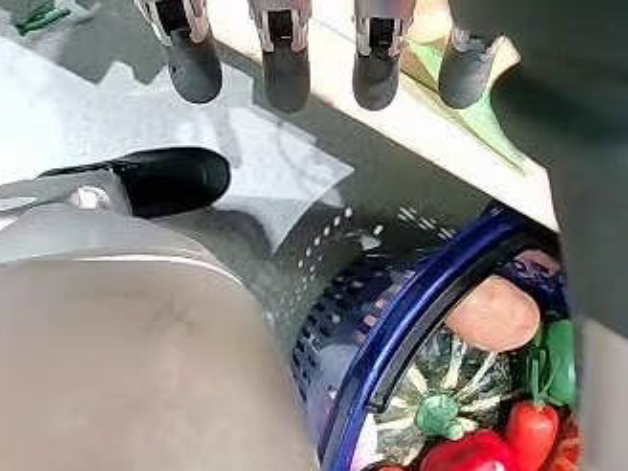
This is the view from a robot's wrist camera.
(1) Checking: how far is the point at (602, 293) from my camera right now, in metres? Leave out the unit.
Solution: 0.063
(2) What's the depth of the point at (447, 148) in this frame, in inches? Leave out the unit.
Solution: 10.1
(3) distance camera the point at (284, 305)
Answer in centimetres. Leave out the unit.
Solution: 68.2
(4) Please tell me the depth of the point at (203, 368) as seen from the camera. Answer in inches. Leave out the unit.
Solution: 5.8
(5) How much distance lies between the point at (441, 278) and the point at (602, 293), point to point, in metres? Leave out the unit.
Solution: 0.285
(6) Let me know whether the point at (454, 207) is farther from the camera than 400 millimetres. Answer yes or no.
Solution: Yes
